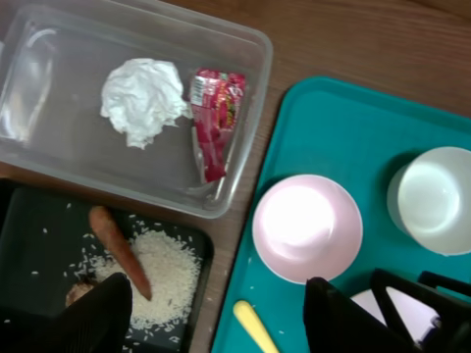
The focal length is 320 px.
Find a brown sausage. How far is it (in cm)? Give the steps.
Location: (103, 225)
Edges: (92, 209), (150, 296)
Span in the image = √((150 − 92)² + (296 − 209)²) = 105 px
Physical span ≈ 12.3 cm
Distance = focal length × physical span ÷ span in the image = 320 × 12.3 ÷ 105 = 37.5 cm
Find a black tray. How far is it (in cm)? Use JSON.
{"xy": [0, 293], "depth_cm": 38.6}
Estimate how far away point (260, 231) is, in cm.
36.7
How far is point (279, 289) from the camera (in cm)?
39.3
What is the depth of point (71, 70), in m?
0.398
